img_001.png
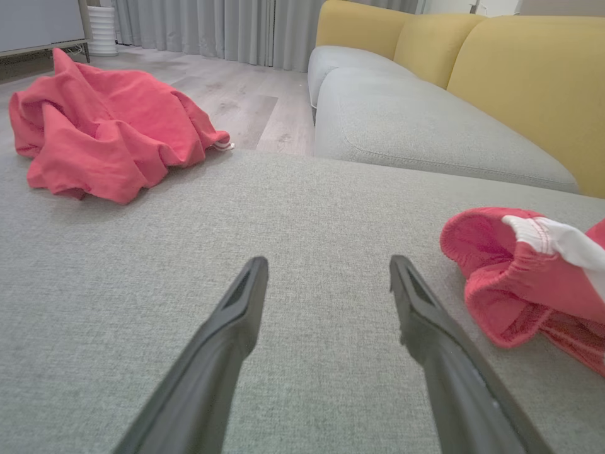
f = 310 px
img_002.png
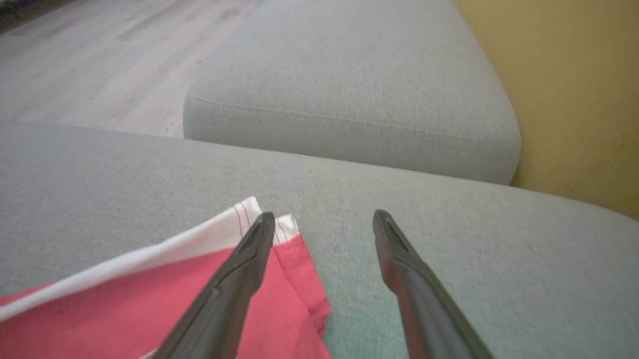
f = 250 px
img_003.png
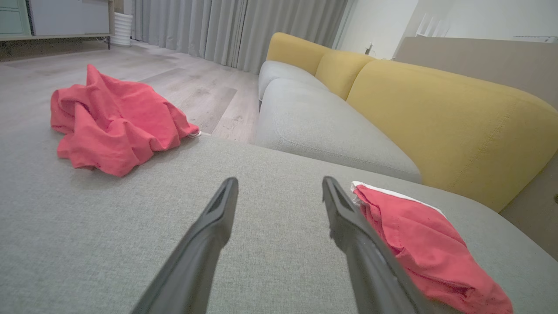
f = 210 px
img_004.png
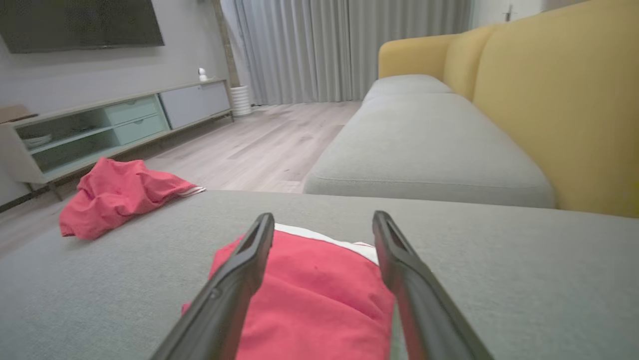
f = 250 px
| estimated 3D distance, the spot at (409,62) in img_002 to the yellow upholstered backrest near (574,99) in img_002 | 242 mm. |
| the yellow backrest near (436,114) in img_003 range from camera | 805 mm. |
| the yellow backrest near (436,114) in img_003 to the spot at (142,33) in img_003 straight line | 4041 mm. |
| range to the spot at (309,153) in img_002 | 380 mm. |
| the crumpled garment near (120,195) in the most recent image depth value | 452 mm. |
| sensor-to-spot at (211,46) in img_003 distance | 3292 mm. |
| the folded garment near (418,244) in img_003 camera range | 233 mm. |
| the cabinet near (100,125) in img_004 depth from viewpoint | 1795 mm. |
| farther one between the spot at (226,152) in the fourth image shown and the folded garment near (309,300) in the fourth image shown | The spot at (226,152) in the fourth image shown. |
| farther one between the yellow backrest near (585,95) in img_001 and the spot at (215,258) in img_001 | The yellow backrest near (585,95) in img_001. |
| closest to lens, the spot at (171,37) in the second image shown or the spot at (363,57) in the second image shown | The spot at (363,57) in the second image shown. |
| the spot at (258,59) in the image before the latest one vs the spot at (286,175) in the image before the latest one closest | The spot at (286,175) in the image before the latest one. |
